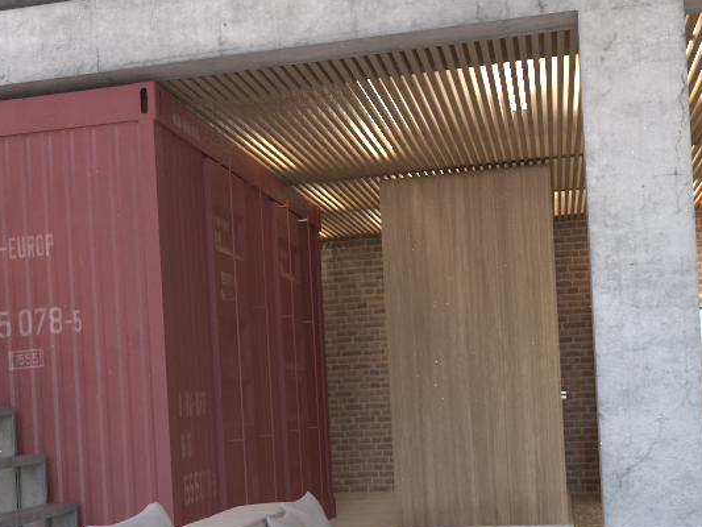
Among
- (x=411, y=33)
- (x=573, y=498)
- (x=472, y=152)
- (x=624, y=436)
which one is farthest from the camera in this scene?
(x=573, y=498)

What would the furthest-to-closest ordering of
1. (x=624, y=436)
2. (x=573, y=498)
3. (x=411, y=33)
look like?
(x=573, y=498)
(x=411, y=33)
(x=624, y=436)

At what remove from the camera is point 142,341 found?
678 cm

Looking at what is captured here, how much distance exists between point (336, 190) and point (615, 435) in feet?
18.1

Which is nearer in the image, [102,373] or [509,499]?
[102,373]

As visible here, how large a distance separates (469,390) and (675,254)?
13.8 ft

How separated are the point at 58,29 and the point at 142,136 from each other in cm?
81

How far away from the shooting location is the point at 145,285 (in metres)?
6.81

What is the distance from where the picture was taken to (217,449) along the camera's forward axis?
7683mm

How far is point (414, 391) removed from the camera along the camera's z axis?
33.6ft

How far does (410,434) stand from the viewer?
1020 cm

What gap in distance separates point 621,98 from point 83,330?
3295 mm

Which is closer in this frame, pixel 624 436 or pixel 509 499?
pixel 624 436

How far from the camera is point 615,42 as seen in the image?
6.35 meters

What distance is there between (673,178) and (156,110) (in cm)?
293

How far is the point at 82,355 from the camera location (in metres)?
6.83

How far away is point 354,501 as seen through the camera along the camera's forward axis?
13.0 metres

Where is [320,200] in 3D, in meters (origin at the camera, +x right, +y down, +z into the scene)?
(-0.31, -0.62, 11.84)

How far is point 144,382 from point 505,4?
2916mm

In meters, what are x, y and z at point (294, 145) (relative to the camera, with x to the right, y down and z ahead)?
(-0.45, -0.90, 9.14)

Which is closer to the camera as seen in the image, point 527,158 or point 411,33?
point 411,33

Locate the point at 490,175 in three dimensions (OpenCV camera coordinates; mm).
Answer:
(1204, -742, 10334)

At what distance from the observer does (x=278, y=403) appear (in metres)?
9.49
